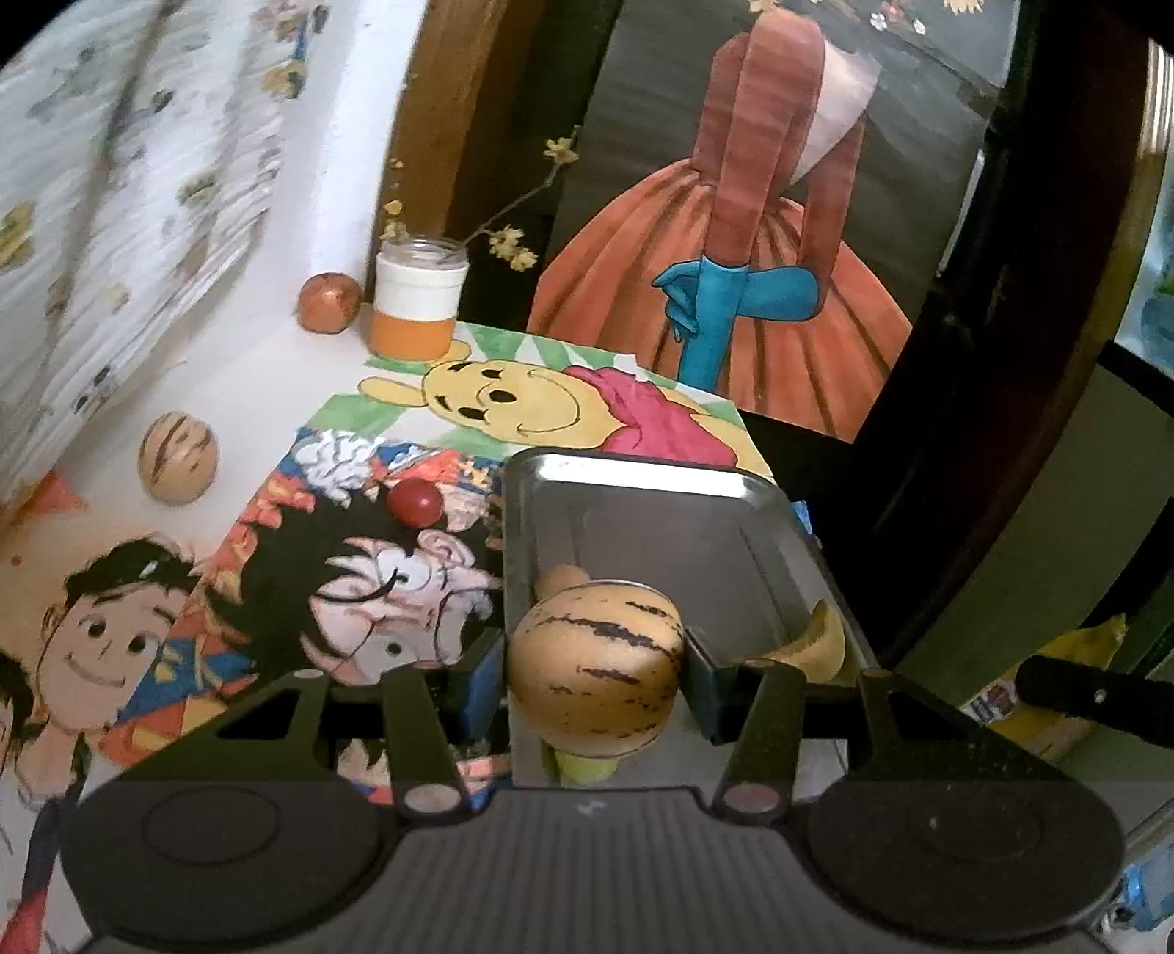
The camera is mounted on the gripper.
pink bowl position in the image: not visible
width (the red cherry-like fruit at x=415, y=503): 32 millimeters
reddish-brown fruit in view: yep
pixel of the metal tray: x=661, y=507
